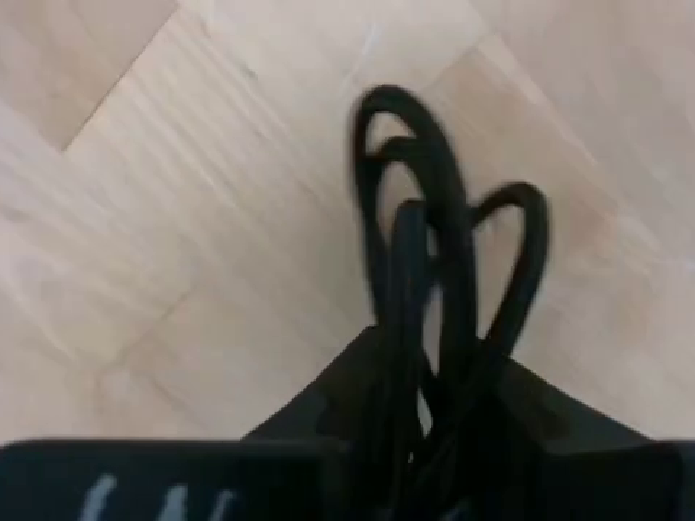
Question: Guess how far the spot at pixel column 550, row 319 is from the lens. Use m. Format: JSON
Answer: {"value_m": 0.116}

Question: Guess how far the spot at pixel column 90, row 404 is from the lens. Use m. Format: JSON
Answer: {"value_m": 0.138}

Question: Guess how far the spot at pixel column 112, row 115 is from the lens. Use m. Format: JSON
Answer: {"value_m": 0.114}

